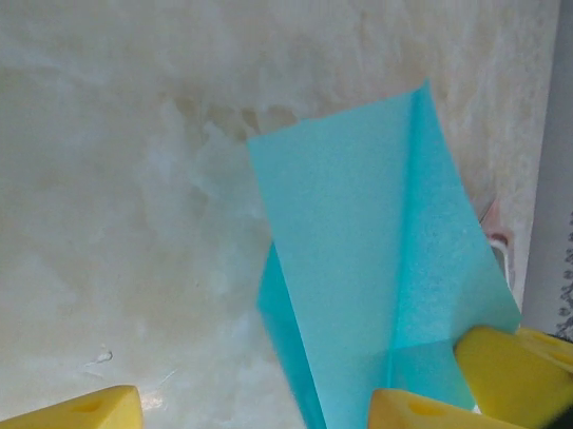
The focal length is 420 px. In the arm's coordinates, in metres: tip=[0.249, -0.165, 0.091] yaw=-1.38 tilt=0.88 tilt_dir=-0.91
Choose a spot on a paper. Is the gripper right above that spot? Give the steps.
Paper: at (381, 268)
Going straight down, the gripper lands at: (91, 335)
Offset right in the picture ≈ 0.078 m
Offset up in the picture ≈ 0.024 m
Picture right, in the arm's axes = (cos(yaw), sin(yaw)) = (cos(-1.38), sin(-1.38)) = (0.190, -0.982)
Picture up, in the arm's axes = (-sin(yaw), cos(yaw)) = (0.982, 0.190)
Move = offset right * picture right + offset up * picture up = 0.078 * (0.190, -0.982) + 0.024 * (0.982, 0.190) = (0.038, -0.072) m
Target = tip + move = (0.249, -0.165) + (0.038, -0.072) = (0.287, -0.237) m
Distance to move = sqrt(0.038^2 + (-0.072)^2) = 0.081 m
Lined up (within 0.02 m)? 0.081 >= 0.02, so no
